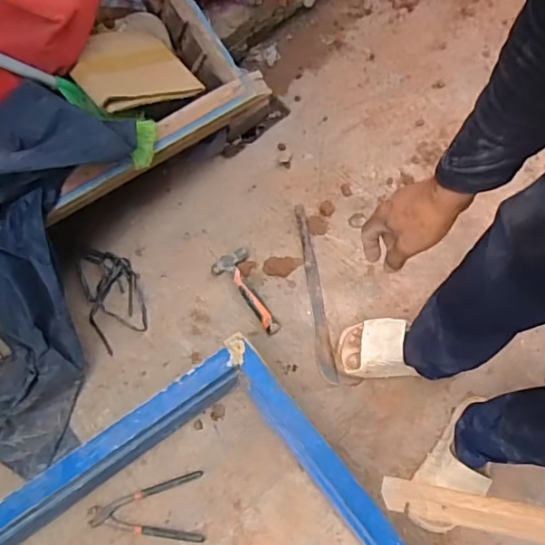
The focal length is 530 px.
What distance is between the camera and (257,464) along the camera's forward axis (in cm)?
105.9

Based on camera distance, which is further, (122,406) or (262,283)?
(262,283)

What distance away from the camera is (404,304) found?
3.927 ft

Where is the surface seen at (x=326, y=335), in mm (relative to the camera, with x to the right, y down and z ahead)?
(120, 140, 1164)

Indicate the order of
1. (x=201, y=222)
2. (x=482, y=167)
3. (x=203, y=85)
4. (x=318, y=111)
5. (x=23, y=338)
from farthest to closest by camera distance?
(x=318, y=111) > (x=201, y=222) > (x=203, y=85) > (x=23, y=338) > (x=482, y=167)

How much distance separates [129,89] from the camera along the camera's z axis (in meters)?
1.05

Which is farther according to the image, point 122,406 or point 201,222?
point 201,222

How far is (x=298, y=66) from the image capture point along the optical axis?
1461mm

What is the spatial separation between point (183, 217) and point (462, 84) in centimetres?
87.1

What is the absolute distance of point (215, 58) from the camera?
1169 millimetres

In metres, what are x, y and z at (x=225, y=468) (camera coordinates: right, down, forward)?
(-0.094, 0.395, 1.052)

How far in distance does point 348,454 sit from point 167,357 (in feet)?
1.41

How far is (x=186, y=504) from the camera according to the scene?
1.02 m

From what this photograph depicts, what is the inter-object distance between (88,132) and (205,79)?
301 mm

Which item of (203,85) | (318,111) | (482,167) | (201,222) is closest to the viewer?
(482,167)

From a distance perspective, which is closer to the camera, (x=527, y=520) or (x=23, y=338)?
(x=527, y=520)

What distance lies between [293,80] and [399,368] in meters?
0.82

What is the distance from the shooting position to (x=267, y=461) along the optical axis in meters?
1.06

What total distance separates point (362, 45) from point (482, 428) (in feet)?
3.60

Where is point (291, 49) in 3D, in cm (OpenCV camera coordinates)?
(5.2, -61.2, 148.1)

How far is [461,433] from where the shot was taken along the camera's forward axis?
100.4 centimetres

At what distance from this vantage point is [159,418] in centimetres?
95.2

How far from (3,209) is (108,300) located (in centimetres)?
28.8
